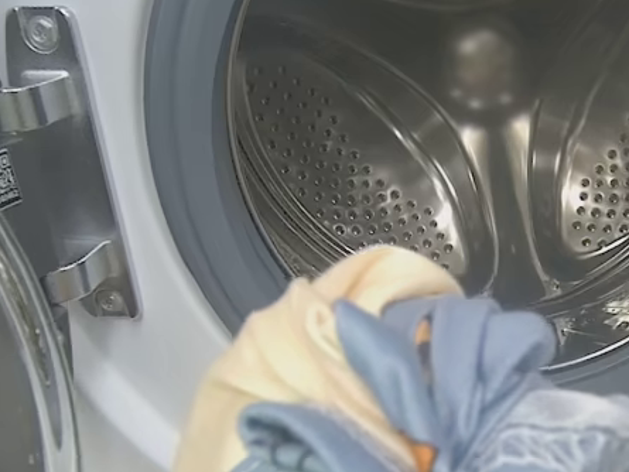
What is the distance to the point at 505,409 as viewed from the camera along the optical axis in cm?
8.5

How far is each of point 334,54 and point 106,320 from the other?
0.33 m

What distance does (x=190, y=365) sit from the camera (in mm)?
372

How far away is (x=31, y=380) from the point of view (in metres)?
0.19

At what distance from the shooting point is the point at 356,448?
80 mm

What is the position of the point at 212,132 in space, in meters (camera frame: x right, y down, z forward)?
(-0.043, -0.044, 0.321)

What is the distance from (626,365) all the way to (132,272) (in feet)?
0.88

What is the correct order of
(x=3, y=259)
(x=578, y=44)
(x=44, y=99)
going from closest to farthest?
(x=3, y=259), (x=44, y=99), (x=578, y=44)

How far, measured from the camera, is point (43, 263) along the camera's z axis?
0.31 metres

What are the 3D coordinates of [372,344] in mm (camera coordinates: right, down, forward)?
(7, 14, 91)

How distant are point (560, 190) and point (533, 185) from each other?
0.03m

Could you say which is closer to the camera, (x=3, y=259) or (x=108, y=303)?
(x=3, y=259)

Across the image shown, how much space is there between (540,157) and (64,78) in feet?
1.36

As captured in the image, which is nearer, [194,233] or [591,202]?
[194,233]

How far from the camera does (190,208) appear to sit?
0.34 metres

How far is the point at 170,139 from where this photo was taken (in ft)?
1.06

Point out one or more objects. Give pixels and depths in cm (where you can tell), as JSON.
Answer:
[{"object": "perforated steel drum", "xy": [513, 106], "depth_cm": 59.0}, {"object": "blue-grey rubber ring", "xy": [188, 177]}, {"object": "metal hinge", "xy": [47, 164], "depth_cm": 31.1}, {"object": "clothes", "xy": [402, 419], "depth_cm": 8.4}]

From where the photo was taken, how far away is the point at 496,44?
0.57 meters
